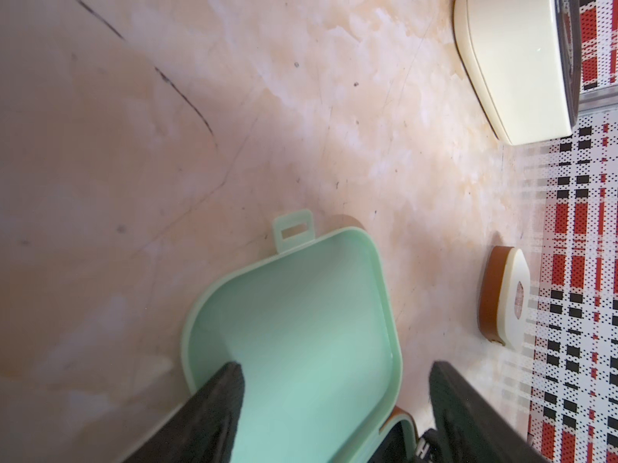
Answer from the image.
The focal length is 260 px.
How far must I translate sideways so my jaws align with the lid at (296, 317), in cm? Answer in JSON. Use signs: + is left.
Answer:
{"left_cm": 1.7}
